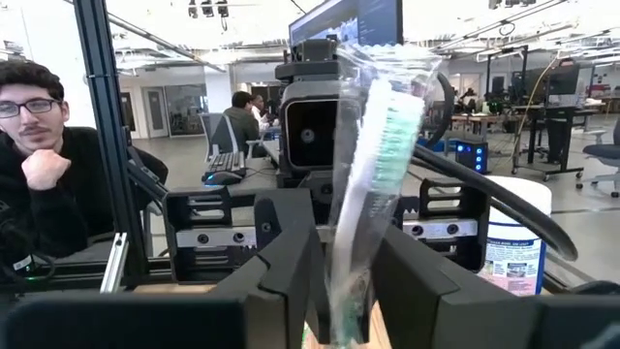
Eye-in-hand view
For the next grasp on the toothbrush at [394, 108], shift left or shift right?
Right.
